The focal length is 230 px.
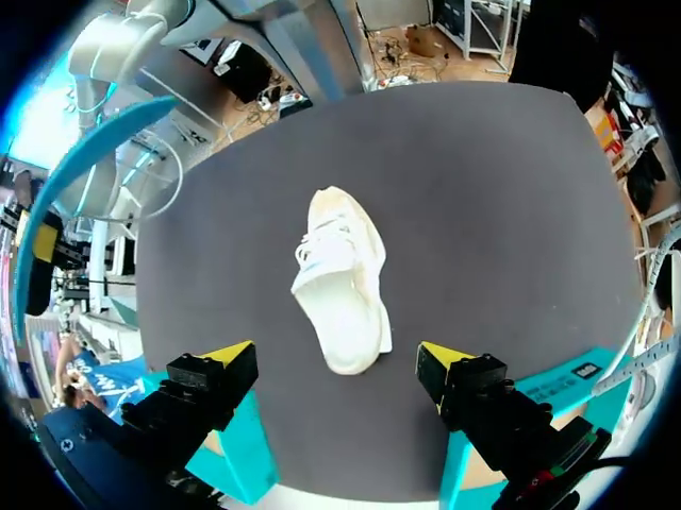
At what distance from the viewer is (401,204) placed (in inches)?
14.29

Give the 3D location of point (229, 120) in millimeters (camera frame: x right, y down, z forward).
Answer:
(-1057, -1359, 1689)

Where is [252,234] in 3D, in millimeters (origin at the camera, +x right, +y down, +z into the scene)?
(-181, -55, 452)

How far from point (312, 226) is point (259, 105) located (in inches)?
77.48

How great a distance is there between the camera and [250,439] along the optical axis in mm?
351

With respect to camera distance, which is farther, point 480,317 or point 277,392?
point 277,392

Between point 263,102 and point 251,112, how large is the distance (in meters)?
0.155

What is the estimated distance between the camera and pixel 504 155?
308 mm

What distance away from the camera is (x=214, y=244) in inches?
19.25

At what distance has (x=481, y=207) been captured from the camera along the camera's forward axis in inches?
12.56

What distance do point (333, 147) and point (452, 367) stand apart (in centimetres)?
44.3

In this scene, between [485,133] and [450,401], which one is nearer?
[450,401]

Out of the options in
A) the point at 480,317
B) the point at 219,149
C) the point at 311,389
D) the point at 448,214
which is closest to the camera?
the point at 480,317

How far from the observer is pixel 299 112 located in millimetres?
460

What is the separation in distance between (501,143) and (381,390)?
51.7cm

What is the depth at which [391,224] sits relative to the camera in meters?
0.365

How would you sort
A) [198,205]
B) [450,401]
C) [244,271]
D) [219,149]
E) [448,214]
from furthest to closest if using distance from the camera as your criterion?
[219,149], [198,205], [244,271], [448,214], [450,401]

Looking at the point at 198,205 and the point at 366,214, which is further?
the point at 198,205

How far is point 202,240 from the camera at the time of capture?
0.506 m

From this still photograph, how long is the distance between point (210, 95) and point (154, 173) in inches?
60.56

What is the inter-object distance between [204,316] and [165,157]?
295.1cm

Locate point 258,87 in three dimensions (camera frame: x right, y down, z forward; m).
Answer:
(-0.741, -1.598, 1.527)

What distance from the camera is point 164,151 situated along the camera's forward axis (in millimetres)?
2030
